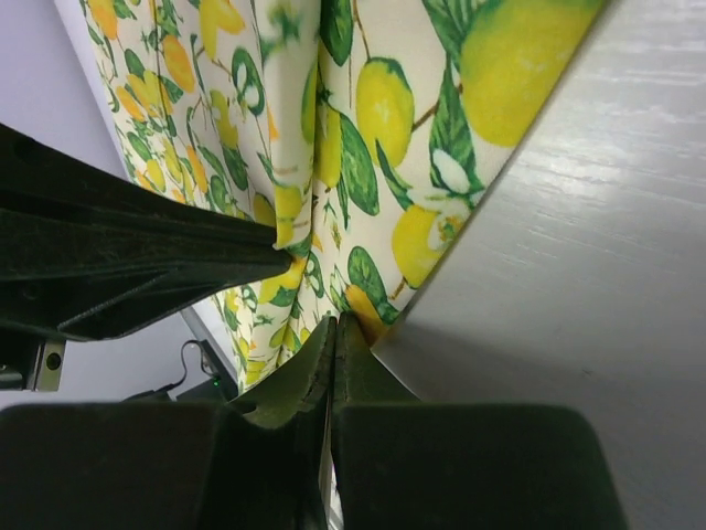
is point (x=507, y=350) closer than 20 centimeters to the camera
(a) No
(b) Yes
(b) Yes

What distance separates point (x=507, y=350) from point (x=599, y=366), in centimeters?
1.9 centimeters

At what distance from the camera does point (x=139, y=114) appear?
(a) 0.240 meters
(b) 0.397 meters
(a) 0.240 meters

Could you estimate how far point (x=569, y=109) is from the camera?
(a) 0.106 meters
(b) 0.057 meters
(b) 0.057 meters

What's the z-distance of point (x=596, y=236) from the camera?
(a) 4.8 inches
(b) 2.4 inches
(b) 2.4 inches

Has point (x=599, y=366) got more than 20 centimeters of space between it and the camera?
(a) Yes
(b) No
(b) No

